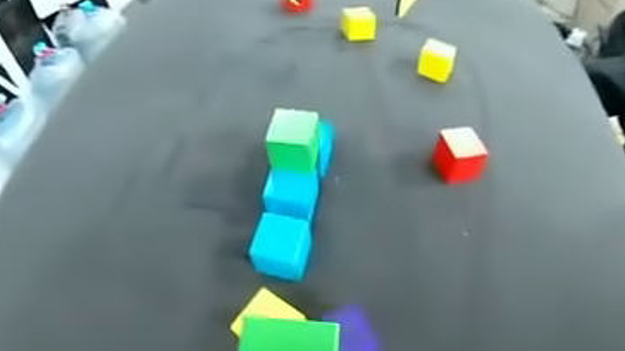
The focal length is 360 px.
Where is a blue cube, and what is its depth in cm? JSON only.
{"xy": [284, 238], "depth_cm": 22.0}
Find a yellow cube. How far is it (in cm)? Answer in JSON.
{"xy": [436, 57], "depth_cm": 30.4}
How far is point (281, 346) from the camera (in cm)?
9.8
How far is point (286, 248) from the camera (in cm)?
21.6
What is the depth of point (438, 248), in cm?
23.6
